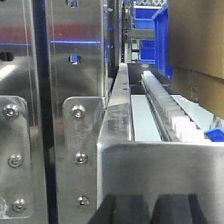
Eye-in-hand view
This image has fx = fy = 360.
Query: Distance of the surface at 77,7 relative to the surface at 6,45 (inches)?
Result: Somewhere around 2.7 inches.
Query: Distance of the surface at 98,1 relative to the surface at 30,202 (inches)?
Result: Somewhere around 7.8 inches.
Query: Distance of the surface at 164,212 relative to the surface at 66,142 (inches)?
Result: Somewhere around 10.2 inches.
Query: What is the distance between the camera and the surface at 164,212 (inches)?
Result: The depth is 3.7 inches.
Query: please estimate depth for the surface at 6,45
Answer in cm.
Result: Somewhere near 30.5 centimeters.
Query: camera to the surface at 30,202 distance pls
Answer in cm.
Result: 34.9 centimeters.
